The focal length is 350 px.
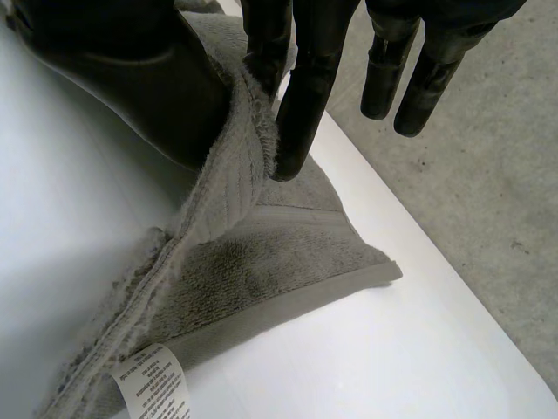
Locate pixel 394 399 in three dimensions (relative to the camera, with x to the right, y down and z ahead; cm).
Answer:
(9.6, 15.6, 27.7)

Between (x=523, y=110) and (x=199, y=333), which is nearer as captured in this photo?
(x=199, y=333)

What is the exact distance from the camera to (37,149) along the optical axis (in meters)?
0.209

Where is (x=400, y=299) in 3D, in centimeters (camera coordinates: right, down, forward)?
(14.5, 10.8, 39.7)

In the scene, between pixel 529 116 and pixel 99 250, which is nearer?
pixel 99 250

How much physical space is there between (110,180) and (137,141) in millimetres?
47

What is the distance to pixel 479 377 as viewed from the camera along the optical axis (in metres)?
0.408

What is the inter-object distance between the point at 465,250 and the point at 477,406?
0.310 m

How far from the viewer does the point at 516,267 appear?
57.0cm

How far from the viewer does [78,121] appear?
0.787 ft

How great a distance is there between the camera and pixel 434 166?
2.041 feet

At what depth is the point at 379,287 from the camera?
0.378m

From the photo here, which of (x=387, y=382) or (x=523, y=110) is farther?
(x=523, y=110)

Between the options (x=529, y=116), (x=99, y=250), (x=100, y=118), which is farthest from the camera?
(x=529, y=116)

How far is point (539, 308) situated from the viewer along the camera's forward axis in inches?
22.06

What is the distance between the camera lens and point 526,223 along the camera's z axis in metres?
0.556

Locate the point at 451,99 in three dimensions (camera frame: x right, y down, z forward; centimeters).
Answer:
(30.5, -18.6, 59.4)

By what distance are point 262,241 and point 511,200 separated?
0.492 m

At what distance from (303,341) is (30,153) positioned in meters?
0.219

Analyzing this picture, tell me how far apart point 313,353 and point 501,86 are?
1.784 feet

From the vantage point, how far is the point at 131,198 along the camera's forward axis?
0.228 metres

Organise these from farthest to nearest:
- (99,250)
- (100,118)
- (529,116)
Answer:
(529,116), (100,118), (99,250)

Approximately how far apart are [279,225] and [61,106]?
189 millimetres
